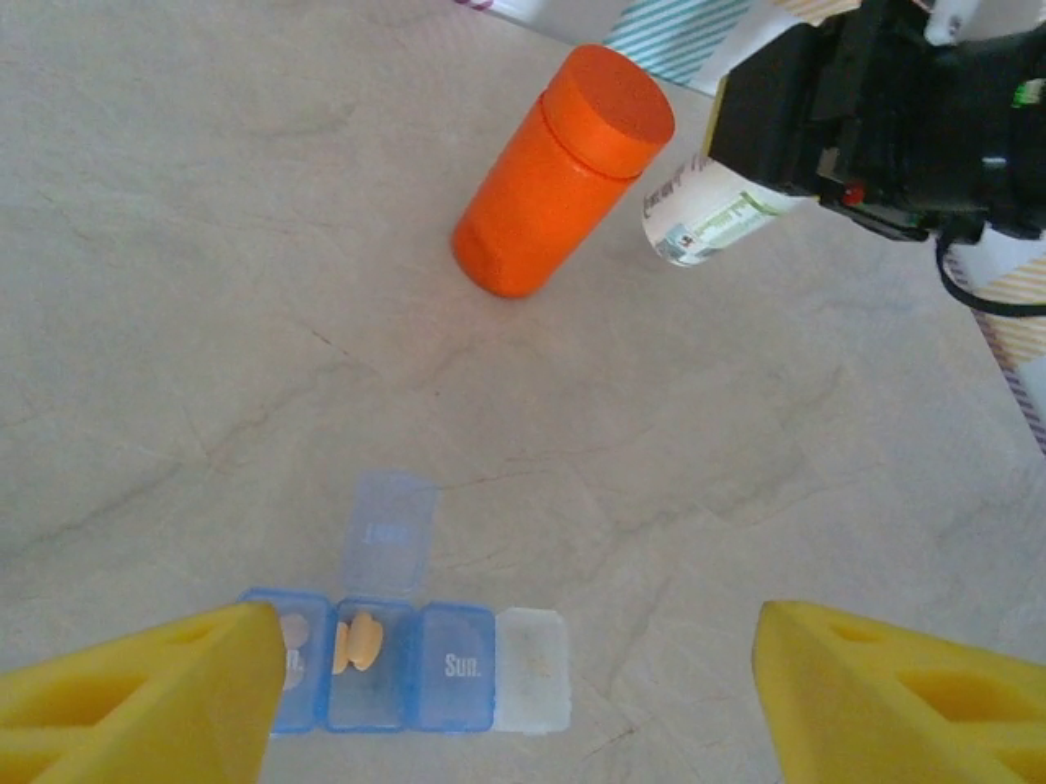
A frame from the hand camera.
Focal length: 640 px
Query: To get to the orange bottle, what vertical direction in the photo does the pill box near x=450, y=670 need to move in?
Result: up
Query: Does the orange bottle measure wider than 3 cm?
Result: yes
